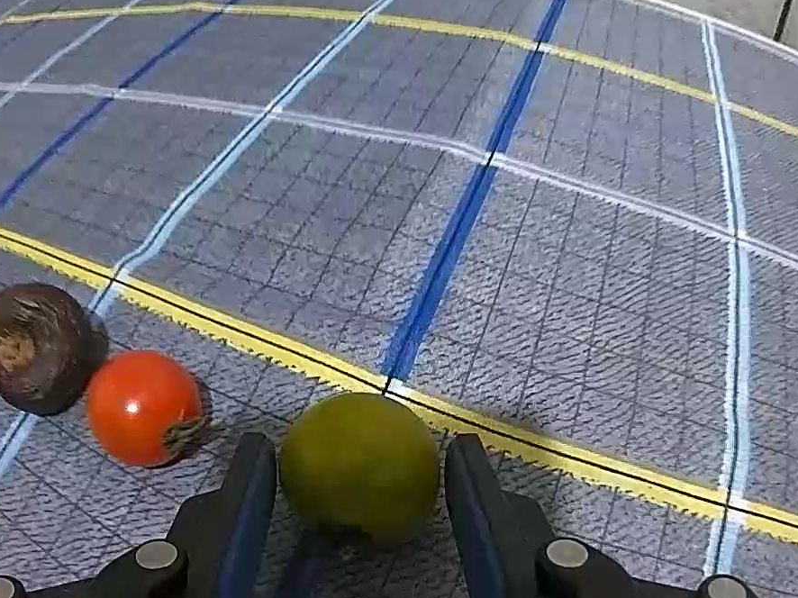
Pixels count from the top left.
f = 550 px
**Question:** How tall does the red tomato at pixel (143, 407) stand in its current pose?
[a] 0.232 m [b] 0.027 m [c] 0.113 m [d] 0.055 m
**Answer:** b

